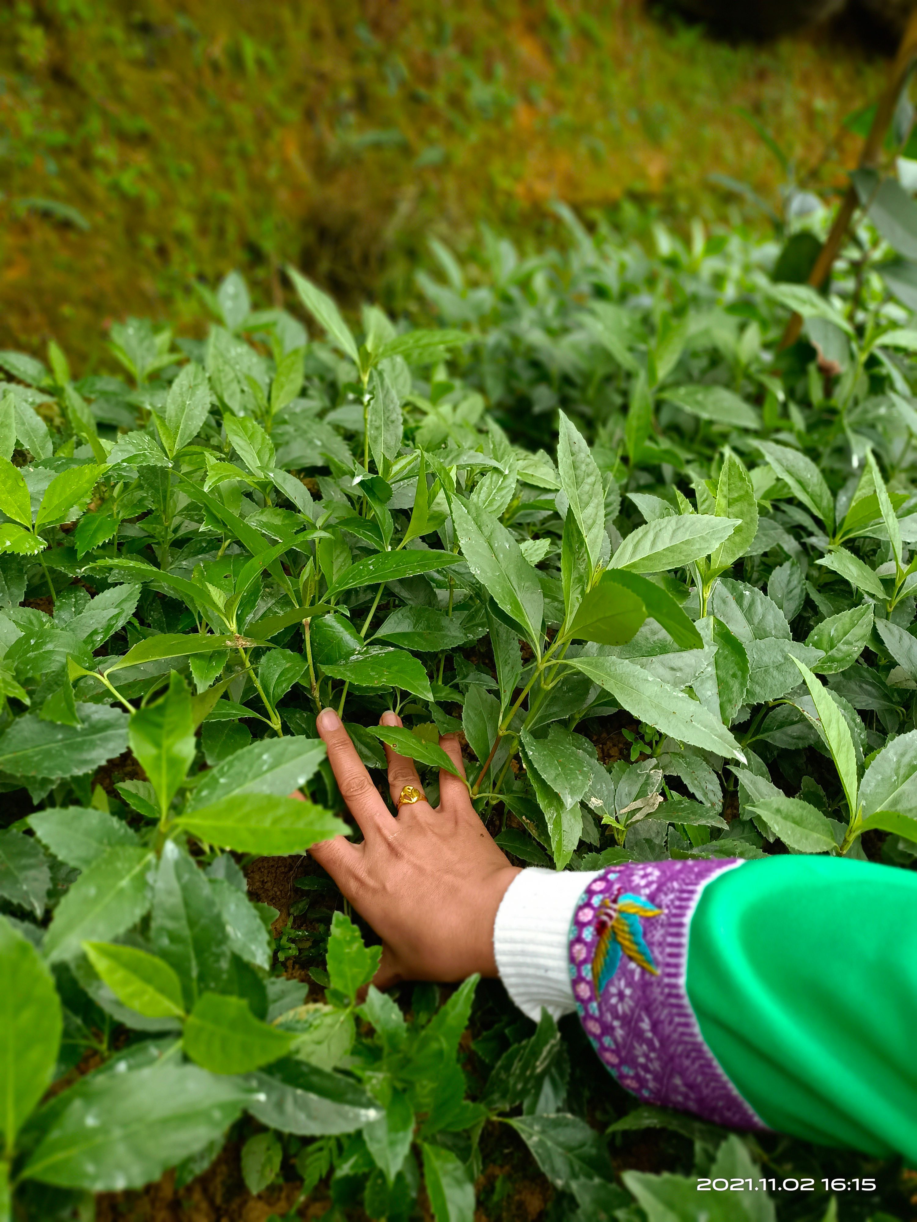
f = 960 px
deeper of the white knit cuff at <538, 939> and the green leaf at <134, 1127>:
The white knit cuff
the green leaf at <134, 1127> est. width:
4.9 cm
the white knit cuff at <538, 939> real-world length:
8.6 cm
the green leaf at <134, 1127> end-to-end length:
10.3 cm
